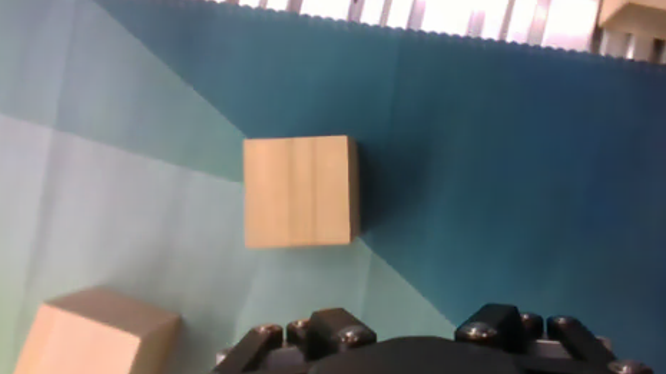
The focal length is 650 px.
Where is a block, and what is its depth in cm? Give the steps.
Location: (300, 169)
Endpoints: (300, 138), (302, 246)
Size in the image = √((302 − 300)² + (246 − 138)²) = 108 px
Real size ≈ 5.8 cm
Distance = focal length × real size ÷ size in the image = 650 × 5.8 ÷ 108 = 34.9 cm
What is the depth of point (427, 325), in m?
0.406
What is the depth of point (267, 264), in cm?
40.5
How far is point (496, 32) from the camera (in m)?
0.412
